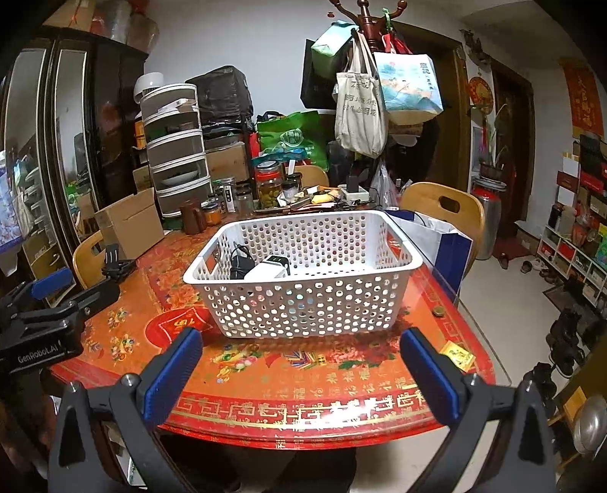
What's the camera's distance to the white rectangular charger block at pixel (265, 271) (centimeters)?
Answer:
40.4 cm
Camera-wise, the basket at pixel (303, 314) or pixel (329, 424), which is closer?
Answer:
pixel (329, 424)
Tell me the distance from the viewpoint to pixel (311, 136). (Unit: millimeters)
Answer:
1312 mm
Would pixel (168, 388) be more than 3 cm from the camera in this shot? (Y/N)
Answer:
Y
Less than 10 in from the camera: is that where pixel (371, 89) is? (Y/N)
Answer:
N
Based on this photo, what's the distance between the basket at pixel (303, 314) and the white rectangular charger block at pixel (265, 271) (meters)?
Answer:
0.139 m
